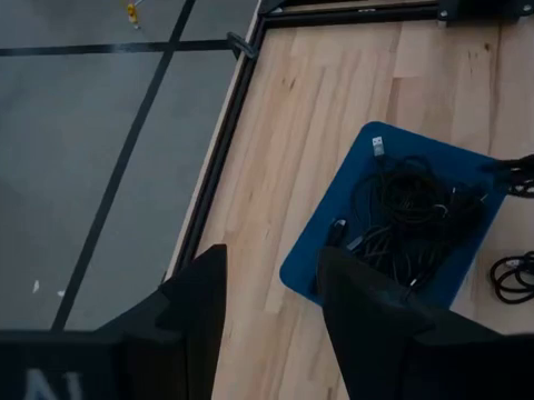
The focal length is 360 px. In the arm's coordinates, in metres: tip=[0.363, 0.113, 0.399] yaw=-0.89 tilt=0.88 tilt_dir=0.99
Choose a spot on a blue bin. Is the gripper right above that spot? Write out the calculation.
Blue bin: at (455, 161)
Going straight down, the gripper lands at: (366, 359)
Offset right in the picture ≈ 0.146 m
Offset up in the picture ≈ 0.225 m
Picture right, in the arm's axes = (cos(yaw), sin(yaw)) = (cos(-0.89), sin(-0.89)) = (0.629, -0.777)
Picture up, in the arm's axes = (-sin(yaw), cos(yaw)) = (0.777, 0.629)
Move = offset right × picture right + offset up × picture up = 0.146 × (0.629, -0.777) + 0.225 × (0.777, 0.629) = (0.267, 0.028) m
Goal = tip + move = (0.363, 0.113) + (0.267, 0.028) = (0.630, 0.141) m
Length of the move = √(0.267² + 0.028²) = 0.268 m
Lined up (within 0.02 m)? 0.268 ≥ 0.02, so no
